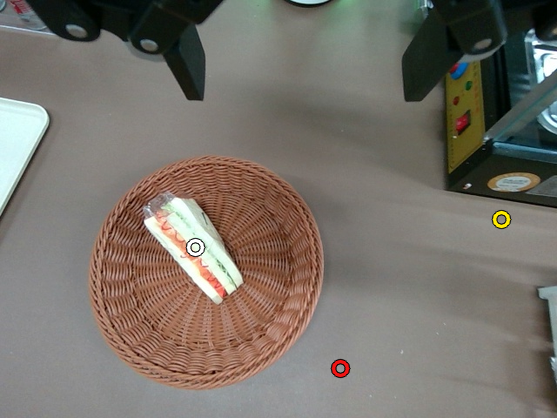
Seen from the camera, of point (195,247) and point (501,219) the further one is point (501,219).
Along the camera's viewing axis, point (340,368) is 43.3cm out.
